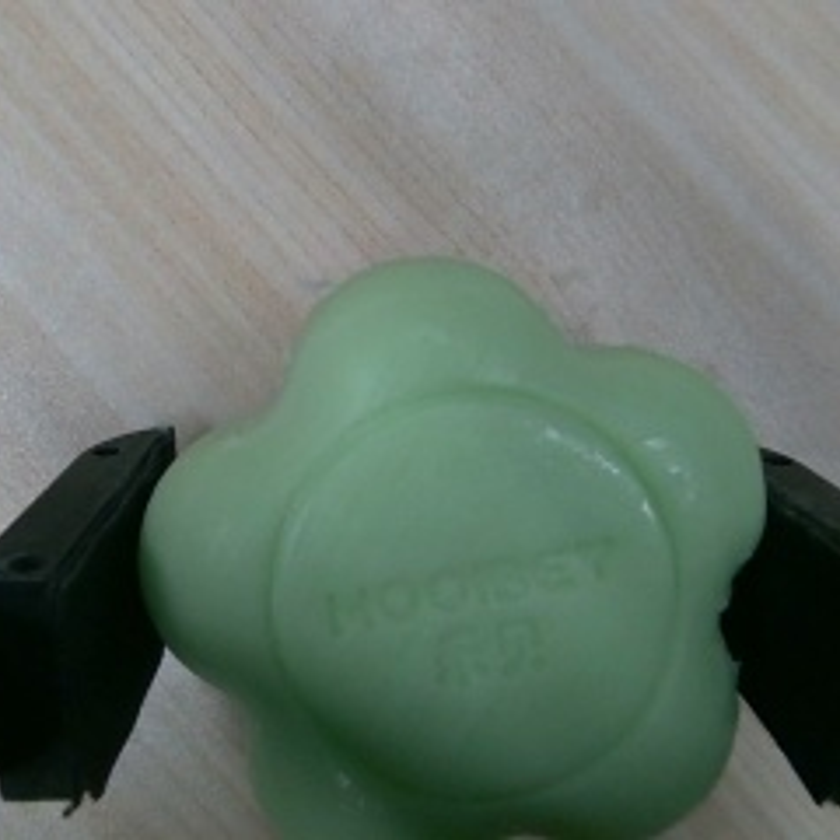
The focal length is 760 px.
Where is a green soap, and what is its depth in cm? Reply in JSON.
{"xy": [449, 547], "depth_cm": 6.2}
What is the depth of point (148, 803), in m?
0.107
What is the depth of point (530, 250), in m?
0.106
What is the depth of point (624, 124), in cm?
10.6
